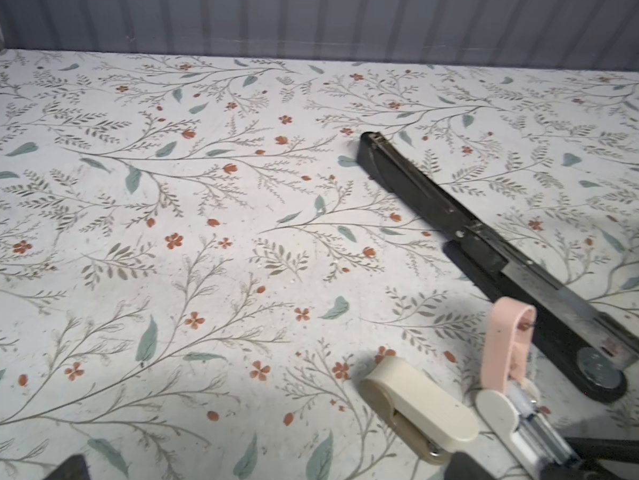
If a spotlight crossed the photo starting at the right edge, would it light the long black stapler located at (473, 243) after or before lighting the centre?
before
Which side of the frame should the arm head for if it wants to avoid the small beige stapler located at (417, 409): left or right?
left
